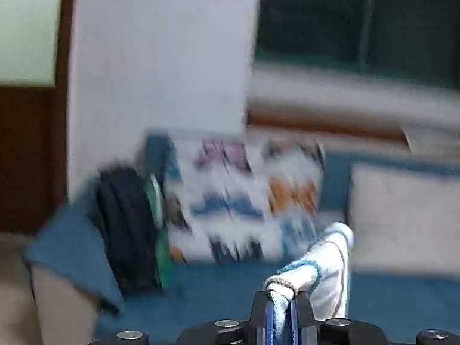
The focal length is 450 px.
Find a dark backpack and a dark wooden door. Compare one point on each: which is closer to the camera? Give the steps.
Dark backpack: at (127, 233), depth: about 119.4 cm
Dark wooden door: at (2, 65), depth: about 188.0 cm
Comparison: 119.4 < 188.0
Closer: dark backpack
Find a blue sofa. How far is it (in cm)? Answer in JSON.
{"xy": [401, 304], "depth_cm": 142.0}
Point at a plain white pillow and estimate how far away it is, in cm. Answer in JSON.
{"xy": [416, 221], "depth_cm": 172.8}
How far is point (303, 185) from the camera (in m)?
1.70
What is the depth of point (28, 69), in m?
1.90
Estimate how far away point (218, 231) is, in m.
1.56
